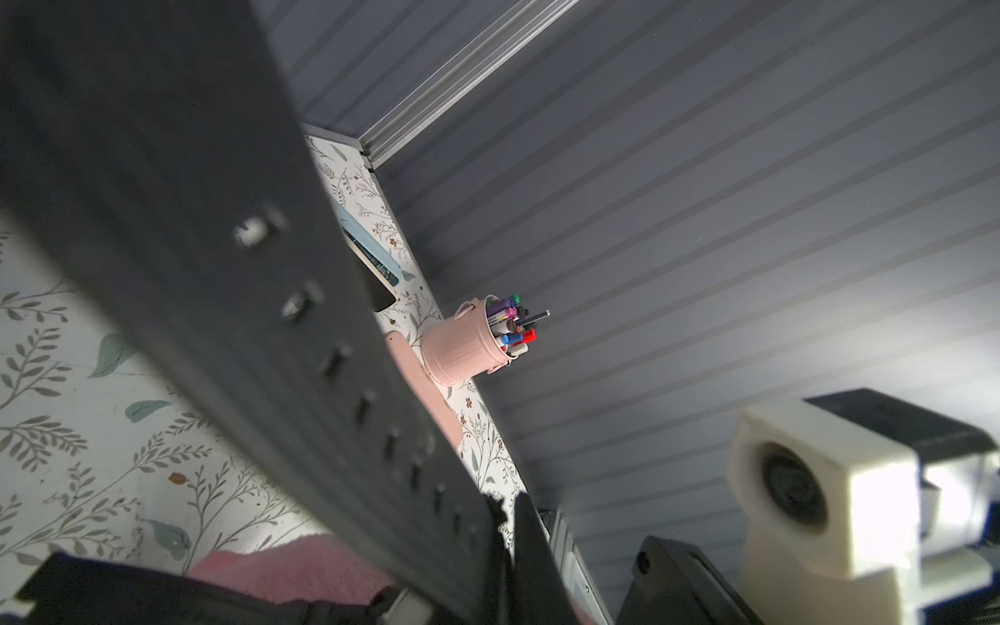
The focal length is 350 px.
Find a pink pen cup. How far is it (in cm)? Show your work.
Position in the image: (460, 348)
Edges: (445, 319), (477, 374)
Size in the image = √((477 - 445)² + (374 - 319)²) = 64 px
Real size ≈ 8.5 cm
Distance from the camera = focal length · real size / size in the image = 350 · 8.5 / 64 = 46.5 cm
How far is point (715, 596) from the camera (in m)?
0.131
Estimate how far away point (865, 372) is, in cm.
48.4
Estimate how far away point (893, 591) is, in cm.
8.5
